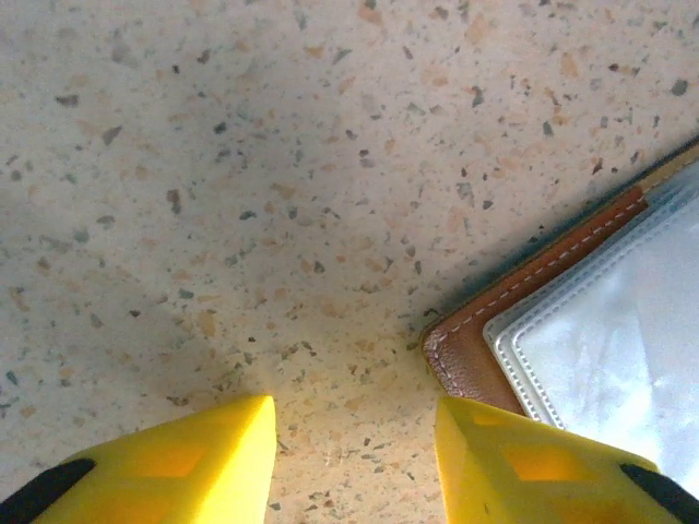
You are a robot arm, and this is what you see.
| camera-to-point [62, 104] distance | 0.067 m |
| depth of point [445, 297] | 0.093 m |
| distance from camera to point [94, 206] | 0.073 m |
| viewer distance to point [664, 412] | 0.099 m |
